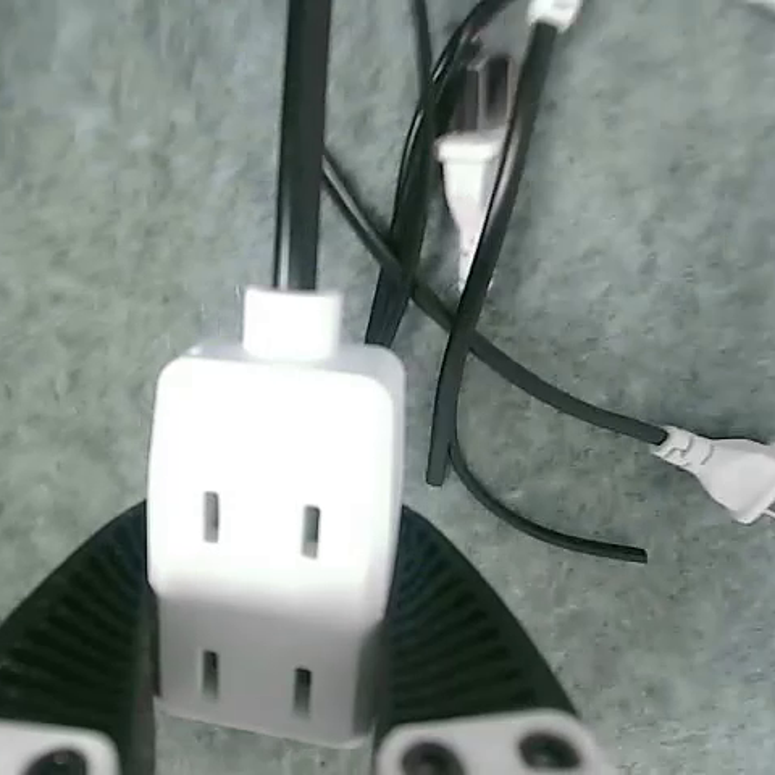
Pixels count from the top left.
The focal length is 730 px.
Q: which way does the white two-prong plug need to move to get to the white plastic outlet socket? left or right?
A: left
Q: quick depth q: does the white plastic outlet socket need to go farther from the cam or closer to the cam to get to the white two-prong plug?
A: farther
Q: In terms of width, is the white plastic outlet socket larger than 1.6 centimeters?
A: yes
